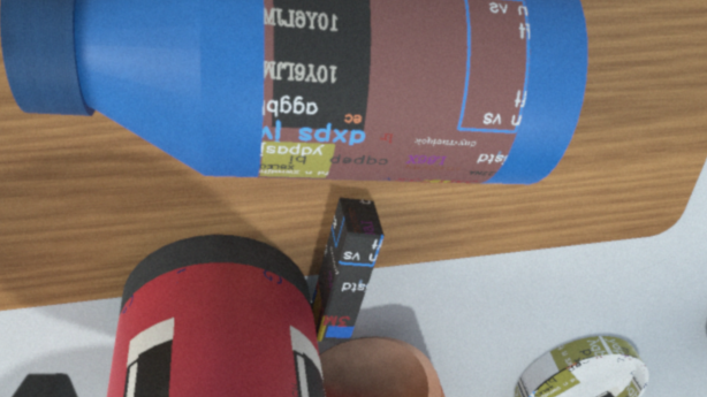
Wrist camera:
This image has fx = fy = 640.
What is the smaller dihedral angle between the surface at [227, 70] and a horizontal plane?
22°.
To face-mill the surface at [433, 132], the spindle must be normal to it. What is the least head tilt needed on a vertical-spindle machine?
3°.
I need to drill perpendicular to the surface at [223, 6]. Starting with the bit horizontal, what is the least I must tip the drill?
47°.
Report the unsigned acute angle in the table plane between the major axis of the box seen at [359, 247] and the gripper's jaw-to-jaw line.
73°.
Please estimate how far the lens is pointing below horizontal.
53°.
